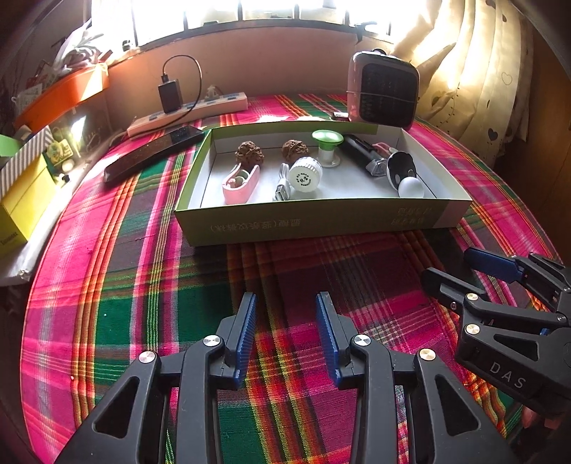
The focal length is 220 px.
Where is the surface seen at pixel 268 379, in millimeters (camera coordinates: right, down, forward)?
(-9, 72, 100)

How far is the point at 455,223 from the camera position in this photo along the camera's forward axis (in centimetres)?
16.2

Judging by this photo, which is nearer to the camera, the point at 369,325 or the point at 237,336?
the point at 237,336

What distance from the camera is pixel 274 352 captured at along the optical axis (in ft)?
0.360

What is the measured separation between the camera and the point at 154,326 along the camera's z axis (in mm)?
115

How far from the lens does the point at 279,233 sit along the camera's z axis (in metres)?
0.150

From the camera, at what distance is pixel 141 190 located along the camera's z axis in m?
0.208

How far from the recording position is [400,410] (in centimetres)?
8.3

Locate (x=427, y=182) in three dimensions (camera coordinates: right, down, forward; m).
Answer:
(0.159, -0.068, 0.203)

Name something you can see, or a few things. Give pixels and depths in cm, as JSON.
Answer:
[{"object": "small heater", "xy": [383, 94], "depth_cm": 24.9}, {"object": "dark phone", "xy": [153, 153], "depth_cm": 24.1}, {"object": "black cylinder", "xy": [360, 151], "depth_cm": 20.9}, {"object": "white round USB light", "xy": [305, 175], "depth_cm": 17.6}, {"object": "white ball", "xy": [410, 187], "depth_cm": 17.0}, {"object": "black charger", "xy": [170, 96], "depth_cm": 31.4}]

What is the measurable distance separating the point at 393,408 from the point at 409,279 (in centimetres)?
11.1

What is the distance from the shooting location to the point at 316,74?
0.452m

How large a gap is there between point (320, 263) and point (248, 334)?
2.89 inches

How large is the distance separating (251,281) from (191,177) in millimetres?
95

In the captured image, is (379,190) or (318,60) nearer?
(379,190)

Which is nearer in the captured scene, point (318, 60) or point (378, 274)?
point (378, 274)

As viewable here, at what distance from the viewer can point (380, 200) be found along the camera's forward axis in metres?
0.132

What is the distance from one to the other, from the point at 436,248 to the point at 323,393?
0.467 feet
